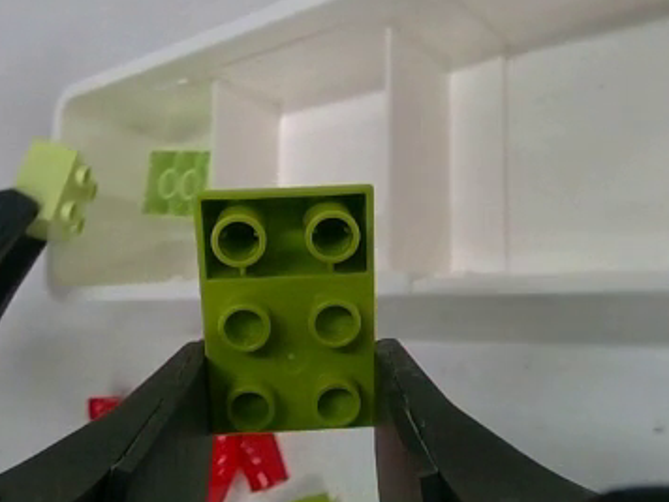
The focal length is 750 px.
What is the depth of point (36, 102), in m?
0.48
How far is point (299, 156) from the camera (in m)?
0.31
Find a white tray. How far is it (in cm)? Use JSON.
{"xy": [545, 91], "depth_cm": 24.4}
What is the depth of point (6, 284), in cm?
30.2
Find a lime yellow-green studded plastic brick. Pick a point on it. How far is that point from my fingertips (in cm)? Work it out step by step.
Where the fingertips would meet: at (295, 357), depth ~ 14.9 cm
Lime yellow-green studded plastic brick: at (57, 179), depth ~ 28.3 cm
Forward = object depth - fingertip depth = 28.3 - 14.9 = 13.4 cm
Right of the fingertips ~ -9.5 cm
Down from the fingertips ~ -5.0 cm
Distance = sqrt(forward**2 + right**2 + down**2) = sqrt(13.4**2 + (-9.5)**2 + (-5.0)**2) = 17.2 cm
